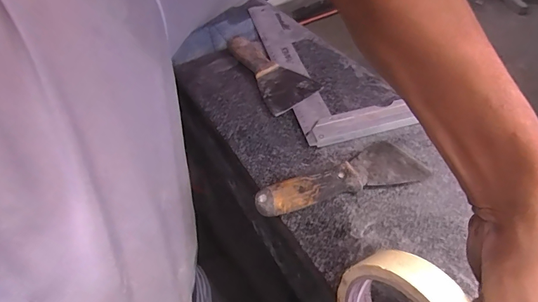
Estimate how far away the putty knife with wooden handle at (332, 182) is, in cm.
36.7
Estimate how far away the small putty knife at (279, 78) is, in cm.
49.4
